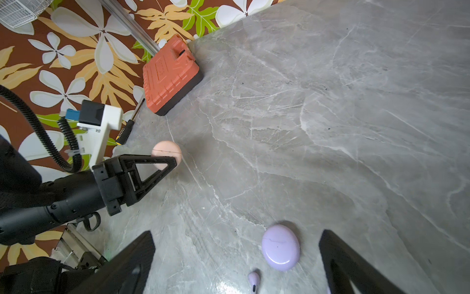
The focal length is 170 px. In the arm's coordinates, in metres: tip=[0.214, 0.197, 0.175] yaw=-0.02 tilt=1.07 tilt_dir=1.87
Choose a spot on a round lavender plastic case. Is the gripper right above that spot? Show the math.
Round lavender plastic case: at (279, 243)
Spot straight below the gripper: (293, 245)
Error right in the picture ≈ -0.017 m
Error up in the picture ≈ 0.002 m
Picture right, in the arm's axes = (cos(yaw), sin(yaw)) = (cos(-0.02), sin(-0.02)) = (1.000, -0.020)
Picture up, in the arm's axes = (-sin(yaw), cos(yaw)) = (0.020, 1.000)
Move = error right × picture right + error up × picture up = -0.017 × (1.000, -0.020) + 0.002 × (0.020, 1.000) = (-0.017, 0.002) m
Target = tip + move = (0.214, 0.197) + (-0.017, 0.002) = (0.197, 0.199) m
Length of the move = √((-0.017)² + 0.002²) = 0.017 m
Lined up (within 0.02 m)? 0.017 < 0.02, so yes
